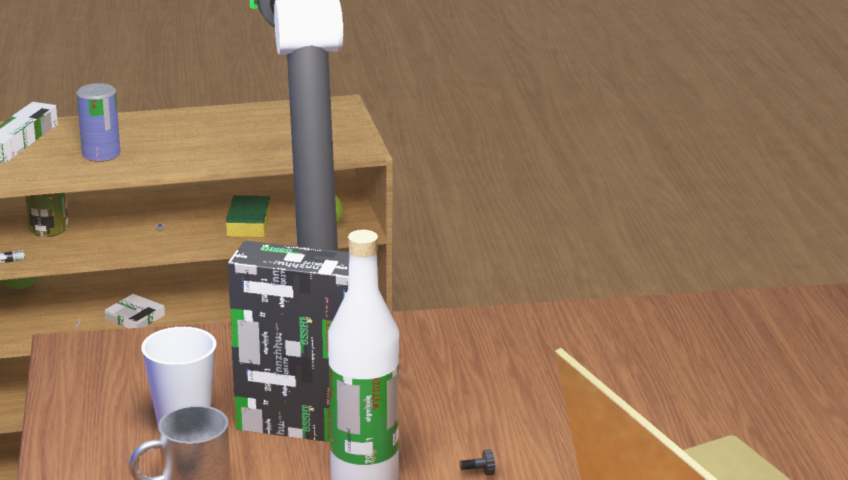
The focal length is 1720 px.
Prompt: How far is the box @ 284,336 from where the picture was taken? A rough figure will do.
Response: About 1.9m.

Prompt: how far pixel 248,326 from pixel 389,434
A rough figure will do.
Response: About 0.2m.

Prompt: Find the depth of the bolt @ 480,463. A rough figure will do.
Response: About 1.9m.

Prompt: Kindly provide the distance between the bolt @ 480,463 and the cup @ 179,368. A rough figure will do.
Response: About 0.4m.

